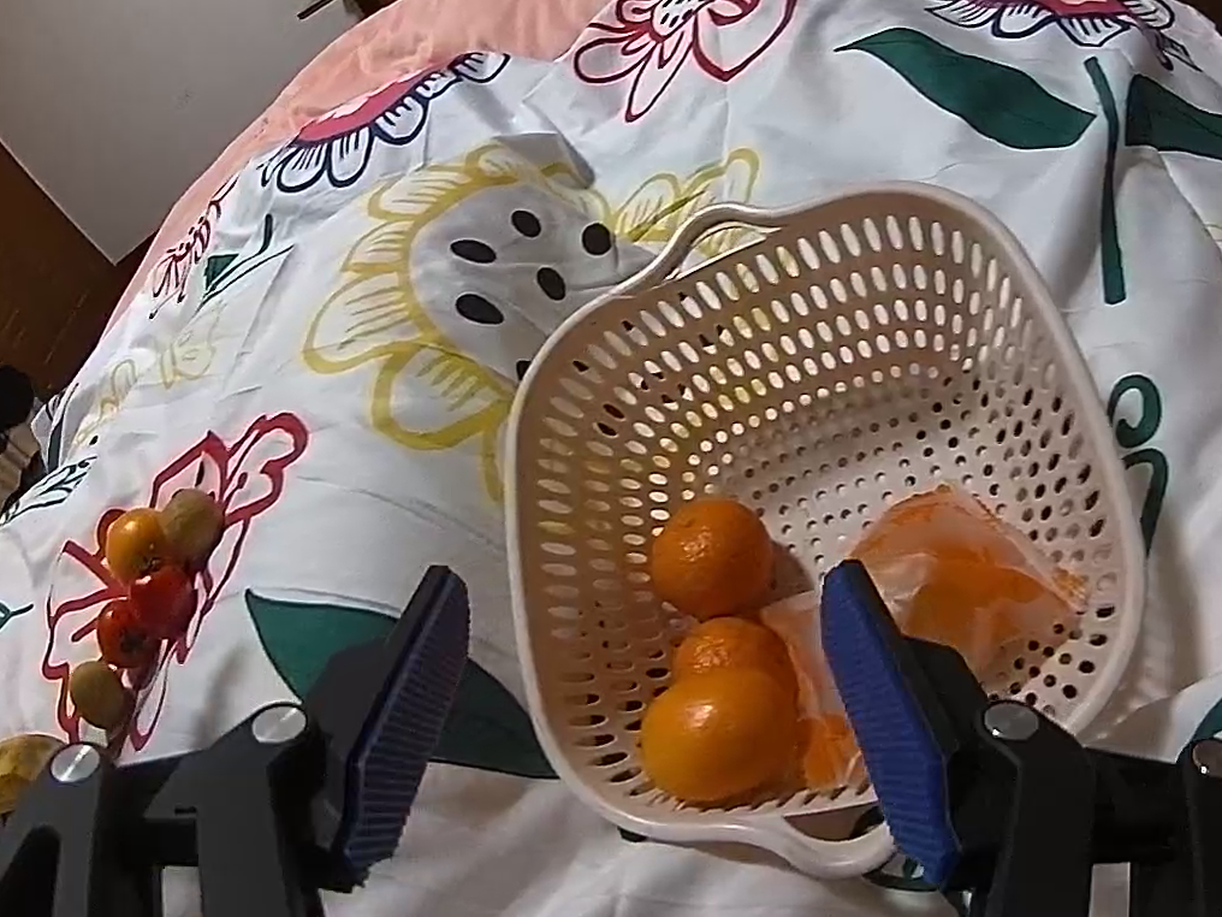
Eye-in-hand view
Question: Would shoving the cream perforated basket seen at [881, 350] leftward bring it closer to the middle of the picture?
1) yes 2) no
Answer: 1

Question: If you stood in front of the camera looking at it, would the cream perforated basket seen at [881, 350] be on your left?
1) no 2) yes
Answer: 2

